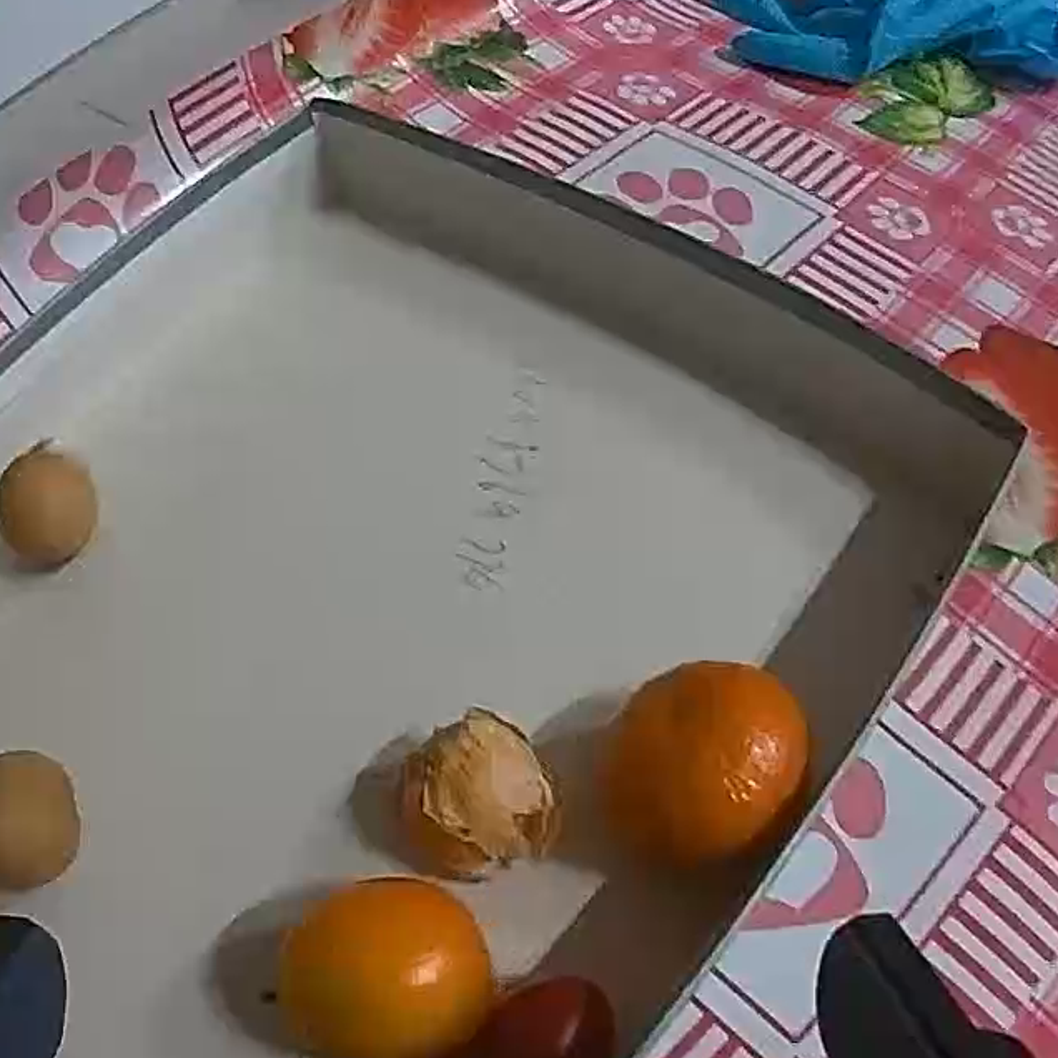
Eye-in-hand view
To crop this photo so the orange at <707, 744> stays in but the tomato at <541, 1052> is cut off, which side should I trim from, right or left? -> left
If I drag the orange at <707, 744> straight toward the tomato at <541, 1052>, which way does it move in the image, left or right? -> left
